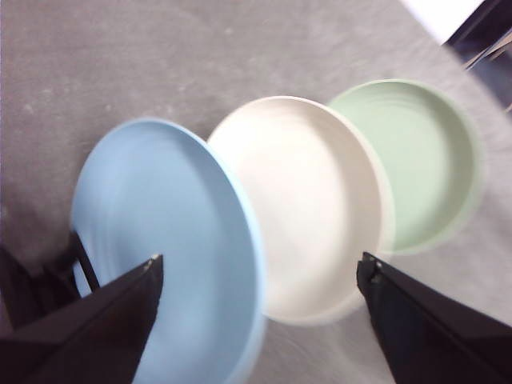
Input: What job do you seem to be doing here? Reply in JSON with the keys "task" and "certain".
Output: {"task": "handling round dishes, perhaps stacking or sorting them", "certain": false}
Input: How far must the jaws travel forward to reach the level of the blue plate located at (164, 249)?
Output: roughly 13.1 centimeters
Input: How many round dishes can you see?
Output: Three
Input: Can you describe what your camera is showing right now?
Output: Blue, white and pale green round dishes sit close together on a grey surface, with the dark fingers of my gripper in the foreground.
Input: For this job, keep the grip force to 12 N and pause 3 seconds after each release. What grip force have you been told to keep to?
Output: 12 N
